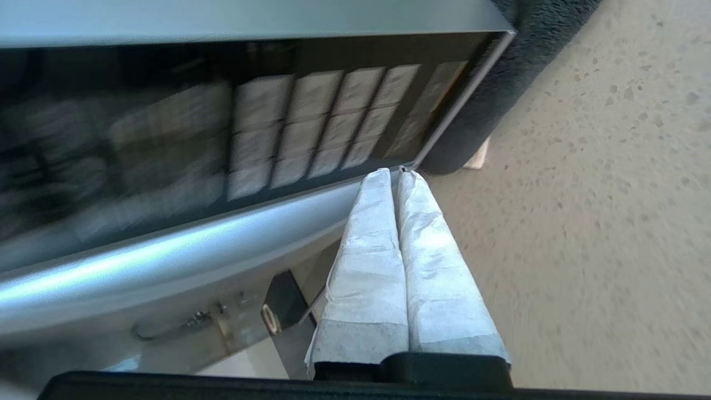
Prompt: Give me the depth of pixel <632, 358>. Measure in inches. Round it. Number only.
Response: 8

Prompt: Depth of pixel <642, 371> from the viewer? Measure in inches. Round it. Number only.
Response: 7

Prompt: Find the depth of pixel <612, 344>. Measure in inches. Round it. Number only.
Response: 8

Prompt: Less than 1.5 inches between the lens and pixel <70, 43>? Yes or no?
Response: no

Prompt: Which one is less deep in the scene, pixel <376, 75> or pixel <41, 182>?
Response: pixel <41, 182>

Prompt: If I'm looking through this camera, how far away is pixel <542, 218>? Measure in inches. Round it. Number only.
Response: 8

